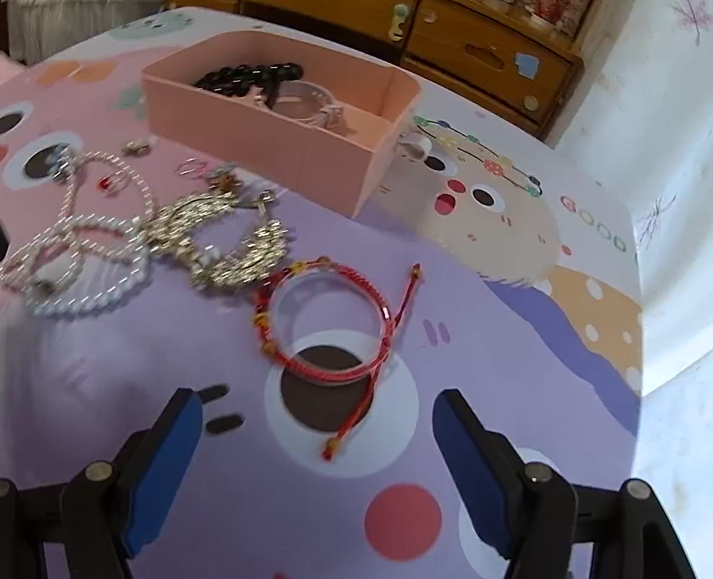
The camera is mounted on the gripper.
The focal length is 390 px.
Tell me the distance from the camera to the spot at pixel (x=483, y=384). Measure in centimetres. 17.9 centimeters
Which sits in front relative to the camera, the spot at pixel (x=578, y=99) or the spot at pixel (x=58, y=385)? the spot at pixel (x=58, y=385)
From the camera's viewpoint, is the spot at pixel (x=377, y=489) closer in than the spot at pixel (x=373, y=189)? yep
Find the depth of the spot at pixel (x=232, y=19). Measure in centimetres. 40.1 centimeters
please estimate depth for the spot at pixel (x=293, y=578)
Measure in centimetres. 11.1 centimeters
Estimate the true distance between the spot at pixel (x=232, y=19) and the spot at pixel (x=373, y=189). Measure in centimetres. 38.4 centimeters
